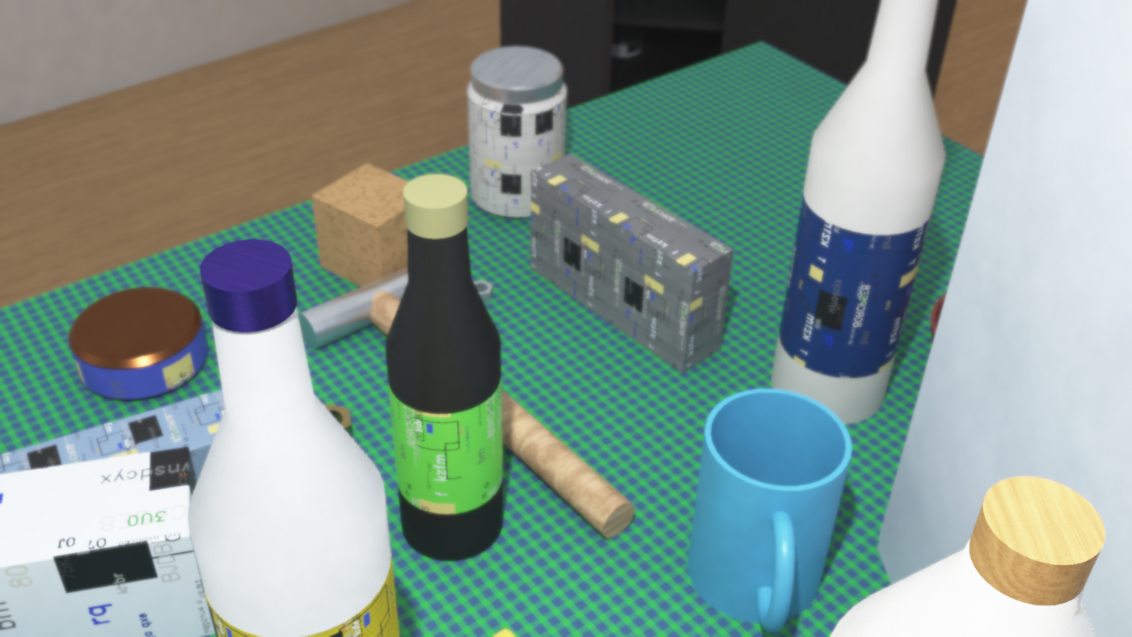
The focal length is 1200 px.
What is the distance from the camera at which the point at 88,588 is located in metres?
0.60

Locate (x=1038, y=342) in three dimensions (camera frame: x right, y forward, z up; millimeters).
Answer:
(196, 499, -10)

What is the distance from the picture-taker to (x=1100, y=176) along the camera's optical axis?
0.45m

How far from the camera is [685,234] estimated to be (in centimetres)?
79.8

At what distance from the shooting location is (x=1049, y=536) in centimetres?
30.3

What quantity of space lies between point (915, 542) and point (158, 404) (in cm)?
47.9

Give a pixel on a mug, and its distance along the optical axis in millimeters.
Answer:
(766, 512), 607 millimeters

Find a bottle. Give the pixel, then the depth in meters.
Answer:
(445, 384), 0.605 meters

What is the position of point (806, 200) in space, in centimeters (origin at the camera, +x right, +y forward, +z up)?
(14.3, 71.6, 7.0)

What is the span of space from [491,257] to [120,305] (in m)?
0.27

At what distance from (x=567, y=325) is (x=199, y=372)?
25.4 centimetres

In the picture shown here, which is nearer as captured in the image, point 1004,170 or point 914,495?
point 1004,170

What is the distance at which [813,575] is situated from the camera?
0.65 m

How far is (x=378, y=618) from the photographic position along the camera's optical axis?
49.1 cm

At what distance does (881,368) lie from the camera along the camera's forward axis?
0.77 meters

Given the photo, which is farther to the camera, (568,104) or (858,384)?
(568,104)

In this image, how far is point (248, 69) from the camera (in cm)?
312.2

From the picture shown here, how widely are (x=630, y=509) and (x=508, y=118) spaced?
1.110 feet

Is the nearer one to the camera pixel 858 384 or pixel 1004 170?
pixel 1004 170
